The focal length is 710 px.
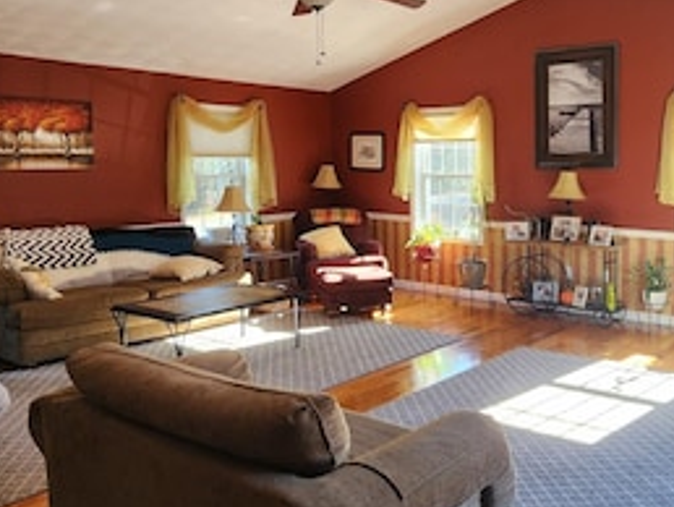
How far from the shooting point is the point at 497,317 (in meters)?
6.29

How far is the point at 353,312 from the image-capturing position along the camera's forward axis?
6.72 meters

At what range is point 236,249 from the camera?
22.7ft

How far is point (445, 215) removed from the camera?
7449mm

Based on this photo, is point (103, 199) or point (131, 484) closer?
point (131, 484)

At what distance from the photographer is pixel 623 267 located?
5.94 meters

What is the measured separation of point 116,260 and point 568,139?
13.2ft

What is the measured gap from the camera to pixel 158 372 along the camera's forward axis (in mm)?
2214

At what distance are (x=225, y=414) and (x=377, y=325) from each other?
14.3 ft

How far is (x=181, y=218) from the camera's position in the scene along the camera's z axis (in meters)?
7.31

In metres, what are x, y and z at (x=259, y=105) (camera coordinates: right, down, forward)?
(-0.72, -1.55, 7.59)

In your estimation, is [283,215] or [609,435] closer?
[609,435]

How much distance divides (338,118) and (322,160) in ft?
1.70

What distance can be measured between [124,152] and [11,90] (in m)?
1.03

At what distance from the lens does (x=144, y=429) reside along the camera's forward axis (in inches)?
86.4

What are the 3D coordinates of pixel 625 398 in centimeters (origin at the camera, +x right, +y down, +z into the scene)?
(174, 87, 406)

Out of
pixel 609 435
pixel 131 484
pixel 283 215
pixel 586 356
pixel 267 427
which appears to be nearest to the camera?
pixel 267 427

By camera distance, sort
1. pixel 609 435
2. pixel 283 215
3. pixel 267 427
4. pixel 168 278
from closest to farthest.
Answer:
pixel 267 427, pixel 609 435, pixel 168 278, pixel 283 215

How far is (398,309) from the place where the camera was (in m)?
6.83

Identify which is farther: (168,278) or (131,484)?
(168,278)

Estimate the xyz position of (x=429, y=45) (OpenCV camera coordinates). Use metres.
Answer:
(0.99, -2.17, 7.20)

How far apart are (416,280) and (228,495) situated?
19.5 feet

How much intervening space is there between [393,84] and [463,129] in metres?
1.10
